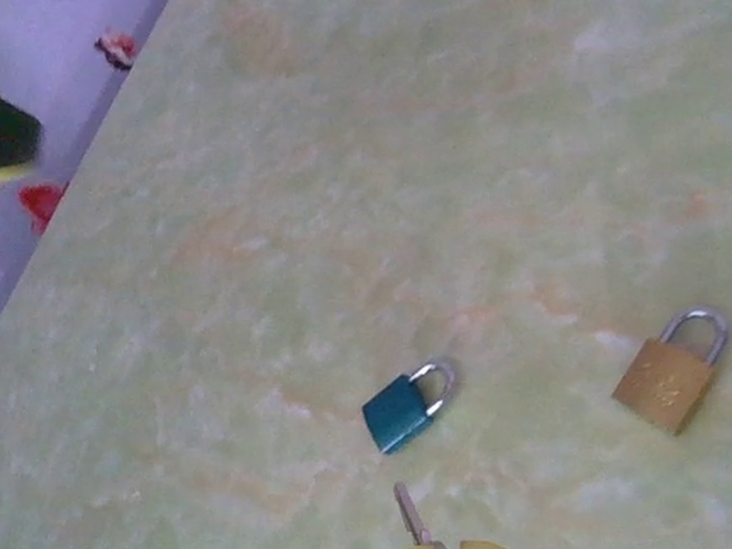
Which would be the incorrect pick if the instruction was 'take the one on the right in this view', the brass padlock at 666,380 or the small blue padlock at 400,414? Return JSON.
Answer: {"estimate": "the small blue padlock"}
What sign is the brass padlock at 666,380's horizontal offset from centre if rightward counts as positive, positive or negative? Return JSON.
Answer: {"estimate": "positive"}
